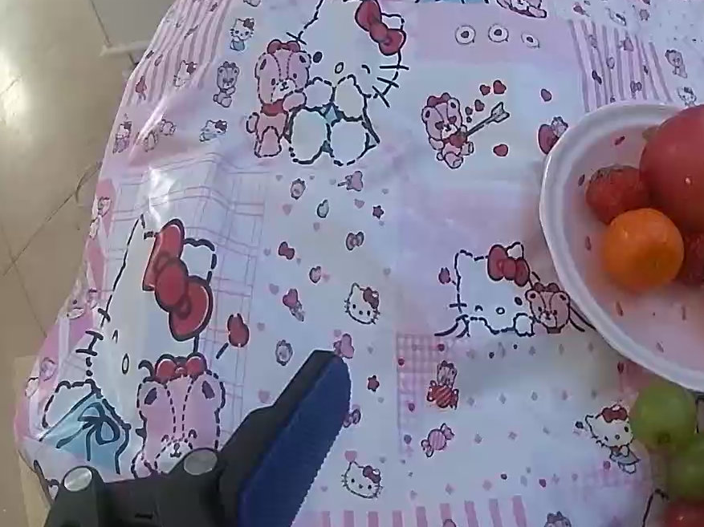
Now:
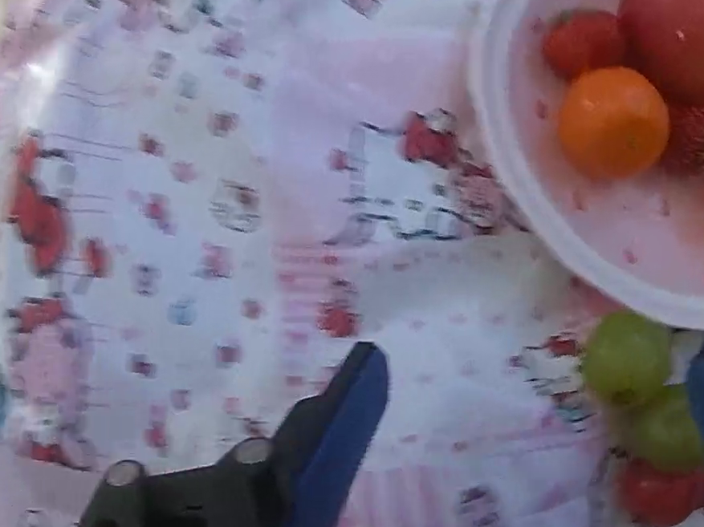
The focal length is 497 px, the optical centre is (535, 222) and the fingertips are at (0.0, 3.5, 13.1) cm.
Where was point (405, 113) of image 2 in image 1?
[490, 245]
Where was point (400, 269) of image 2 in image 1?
[492, 357]
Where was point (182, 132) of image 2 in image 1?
[317, 244]
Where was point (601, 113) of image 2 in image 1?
[634, 242]
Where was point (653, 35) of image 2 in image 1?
[667, 183]
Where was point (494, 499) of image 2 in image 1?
[569, 523]
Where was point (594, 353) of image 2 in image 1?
[641, 409]
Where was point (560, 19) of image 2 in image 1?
[598, 174]
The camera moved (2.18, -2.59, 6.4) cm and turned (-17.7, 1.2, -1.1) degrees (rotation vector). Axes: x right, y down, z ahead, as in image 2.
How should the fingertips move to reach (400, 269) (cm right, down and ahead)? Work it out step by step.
Match in image 1: (492, 357)
Lens distortion: small
With the camera's turn undone = (492, 357) rotated by (17.7, -1.2, 1.1) degrees = (482, 199)
Disparity in x = 482 - 400 = 82 px
Pixels from centre = 482 - 535 = -53 px
Depth = (focal length · move right - pixels from centre · move ahead) / disparity = (497 · 2.18 - (-53) · 6.4) / 82 = (1083.46 - (-339.2)) / 82 = 1422.66 / 82 = 17.3 cm
Right of the camera = (x - centre x) · depth / focal length = (400 - 535) · 17.3 / 497 = -4.7 cm
Down from the camera = (y - centre y) · depth / focal length = (269 - 222) · 17.3 / 497 = 1.6 cm
Offset = (right, down, depth) - fingertips = (-4.7, 1.6, 17.3) - (0.0, 3.5, 13.1) = (-4.7, -1.9, 4.2) cm
Between the fingers? no
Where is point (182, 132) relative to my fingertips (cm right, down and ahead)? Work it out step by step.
Match in image 1: (317, 244)
Lens distortion: too large to triangulate
Depth by eye ≈ 14.7 cm
Right of the camera ≈ -13.0 cm
Down from the camera ≈ -3.3 cm
Offset = (right, down, depth) - fingertips = (-13.0, -3.3, 14.7) - (0.0, 3.5, 13.1) = (-13.0, -6.8, 1.6) cm
Between the fingers? no
